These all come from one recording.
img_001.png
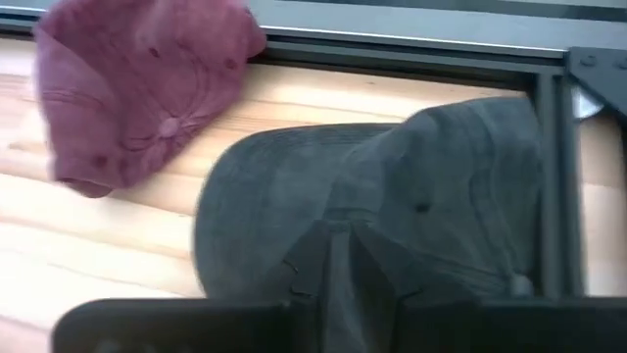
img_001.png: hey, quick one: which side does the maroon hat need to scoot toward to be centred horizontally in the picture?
Right.
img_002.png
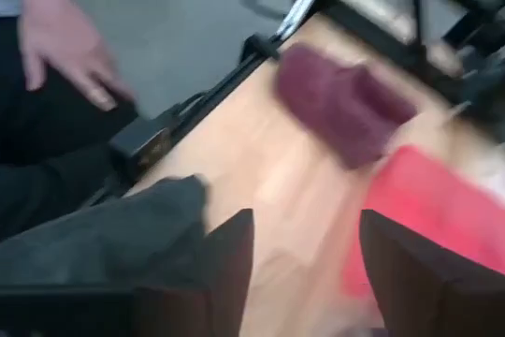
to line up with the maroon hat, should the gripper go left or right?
Right.
